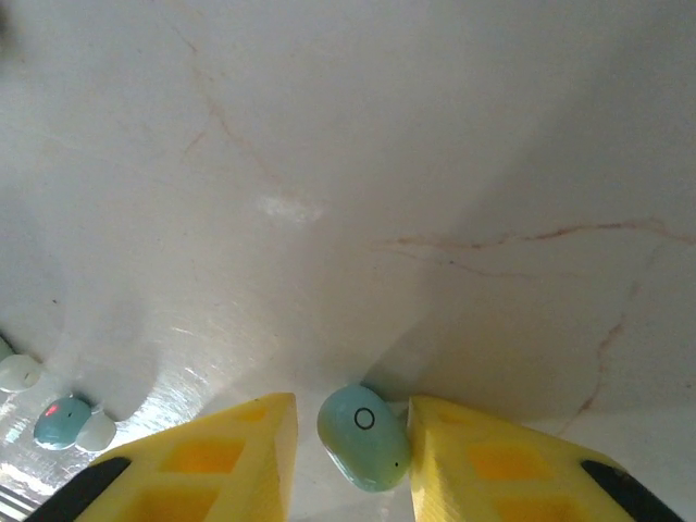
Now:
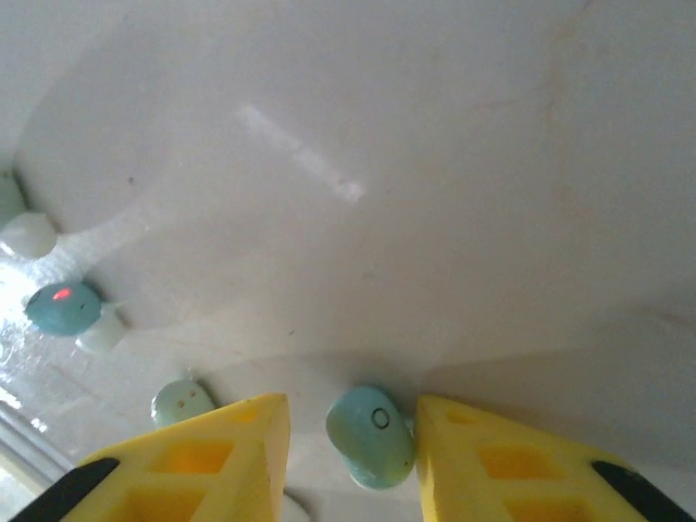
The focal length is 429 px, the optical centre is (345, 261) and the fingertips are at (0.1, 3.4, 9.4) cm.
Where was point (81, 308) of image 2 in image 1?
[69, 416]
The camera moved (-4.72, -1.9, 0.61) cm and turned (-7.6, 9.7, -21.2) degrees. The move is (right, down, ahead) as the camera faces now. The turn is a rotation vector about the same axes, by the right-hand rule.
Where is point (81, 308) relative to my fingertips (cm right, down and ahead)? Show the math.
In image 1: (69, 416)
Lens distortion: small
With the camera's turn undone = (69, 416) rotated by (7.6, -9.7, 21.2) degrees = (-71, 237)
Parallax in x = -71 - 81 = -152 px
Pixels from centre = -71 - 345 = -416 px
Depth = (focal length * move right - pixels from centre * move ahead) / parallax = (429 * (-4.72) - (-416) * 0.61) / (-152) = (-2024.88 - (-253.76)) / (-152) = -1771.12 / (-152) = 11.7 cm
Right of the camera = (x - centre x) * depth / focal length = (81 - 345) * 11.7 / 429 = -7.2 cm
Down from the camera = (y - centre y) * depth / focal length = (308 - 261) * 11.7 / 429 = 1.3 cm
From the fingertips = (right, down, depth) - fingertips = (-7.2, 1.3, 11.7) - (0.1, 3.4, 9.4) = (-7.3, -2.1, 2.3) cm
Between the fingers? no
